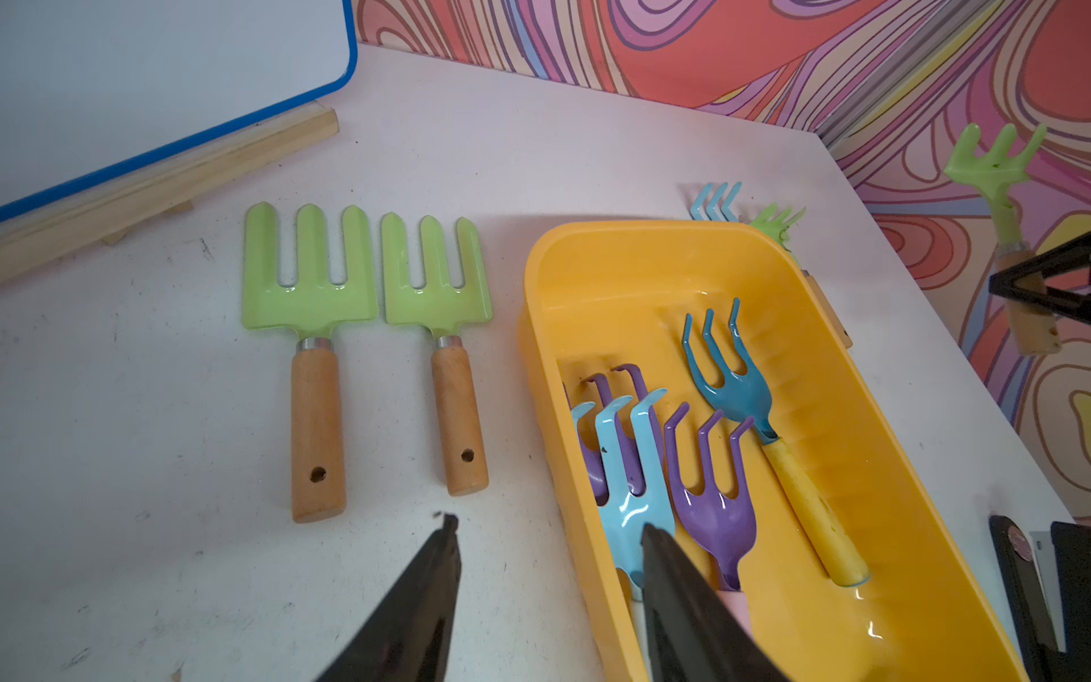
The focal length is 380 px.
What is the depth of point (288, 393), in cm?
20.8
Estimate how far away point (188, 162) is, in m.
0.198
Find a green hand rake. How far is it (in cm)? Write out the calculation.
Pixel: (308, 306)
Opposite edges: (304, 522), (313, 204)
Span in pixels = √((313 − 304)² + (522 − 204)²) = 318 px
Physical span ≈ 18.5 cm
Distance from the camera = focal length × physical span / span in pixels = 380 × 18.5 / 318 = 22.1 cm
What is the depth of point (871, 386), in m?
0.399
